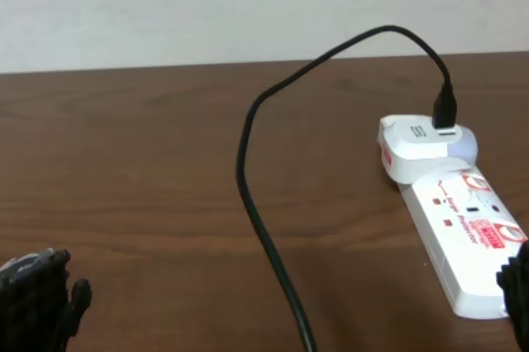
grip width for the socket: 6 centimeters
